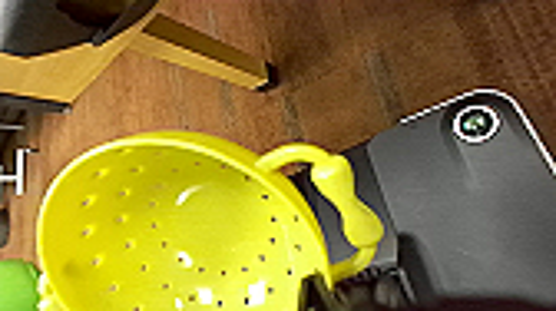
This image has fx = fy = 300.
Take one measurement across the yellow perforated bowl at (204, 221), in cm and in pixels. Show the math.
Real span: about 16.8 cm
Edge pixels: (41, 221), (375, 221)
Span in the image = 375 - 41 = 334 px
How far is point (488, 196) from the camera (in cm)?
42.6
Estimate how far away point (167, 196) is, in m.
0.168
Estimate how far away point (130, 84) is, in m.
1.804
